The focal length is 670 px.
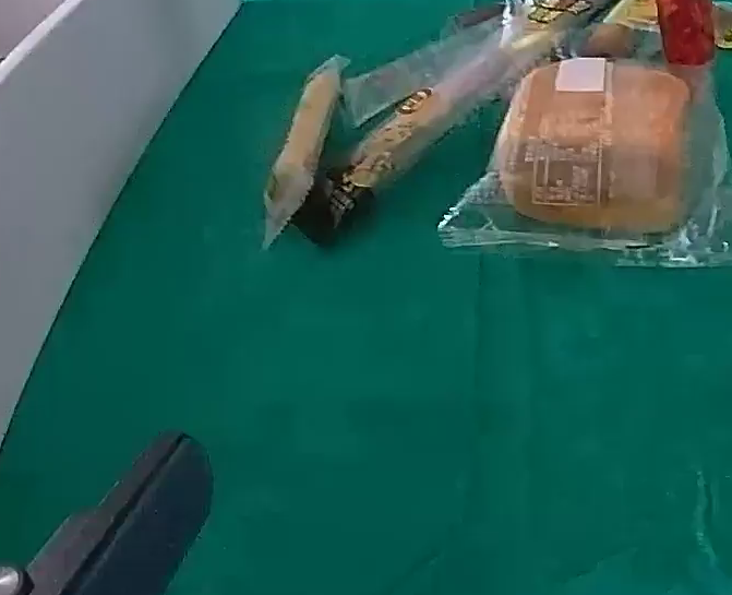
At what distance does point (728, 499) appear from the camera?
17.8 centimetres

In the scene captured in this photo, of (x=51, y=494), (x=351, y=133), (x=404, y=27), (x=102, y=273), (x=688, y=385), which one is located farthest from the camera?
(x=404, y=27)

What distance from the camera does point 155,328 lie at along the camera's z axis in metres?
0.275

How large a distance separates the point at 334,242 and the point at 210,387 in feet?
0.273

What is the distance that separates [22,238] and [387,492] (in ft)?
0.618

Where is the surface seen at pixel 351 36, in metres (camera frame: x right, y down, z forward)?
(-0.013, -0.170, 0.419)

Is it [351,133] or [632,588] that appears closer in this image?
[632,588]

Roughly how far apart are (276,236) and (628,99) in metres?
0.161

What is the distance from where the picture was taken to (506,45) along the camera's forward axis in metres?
0.296

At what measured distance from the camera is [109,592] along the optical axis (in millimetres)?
81

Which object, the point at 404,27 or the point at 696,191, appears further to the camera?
the point at 404,27

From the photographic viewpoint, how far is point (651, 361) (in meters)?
0.217

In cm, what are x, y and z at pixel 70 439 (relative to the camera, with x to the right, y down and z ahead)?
(-11.8, 5.6, 24.3)

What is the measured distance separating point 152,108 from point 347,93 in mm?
125

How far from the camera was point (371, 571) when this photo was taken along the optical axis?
0.625 ft

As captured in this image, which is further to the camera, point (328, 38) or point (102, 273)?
point (328, 38)

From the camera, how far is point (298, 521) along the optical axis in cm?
20.6

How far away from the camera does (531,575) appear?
179mm

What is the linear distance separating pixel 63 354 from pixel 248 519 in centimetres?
12.3

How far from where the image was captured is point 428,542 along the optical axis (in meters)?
0.193

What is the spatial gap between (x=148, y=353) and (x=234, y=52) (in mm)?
254

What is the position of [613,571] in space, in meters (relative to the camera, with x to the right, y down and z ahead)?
(0.068, 0.081, 0.174)

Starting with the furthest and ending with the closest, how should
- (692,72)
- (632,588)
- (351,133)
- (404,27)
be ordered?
(404,27) → (351,133) → (692,72) → (632,588)
